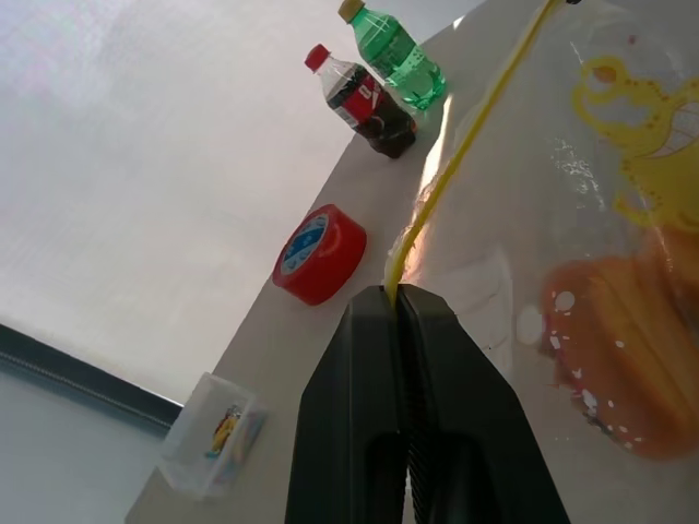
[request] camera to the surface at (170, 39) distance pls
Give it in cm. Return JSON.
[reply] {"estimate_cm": 71.0}
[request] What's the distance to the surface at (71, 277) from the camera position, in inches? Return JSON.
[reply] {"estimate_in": 27.2}
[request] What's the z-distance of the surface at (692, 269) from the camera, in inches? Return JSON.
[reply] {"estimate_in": 6.5}
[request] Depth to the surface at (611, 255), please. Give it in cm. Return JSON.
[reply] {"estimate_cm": 19.9}
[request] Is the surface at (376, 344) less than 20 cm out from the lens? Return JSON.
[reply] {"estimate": true}
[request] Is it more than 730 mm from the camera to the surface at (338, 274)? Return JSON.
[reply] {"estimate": false}
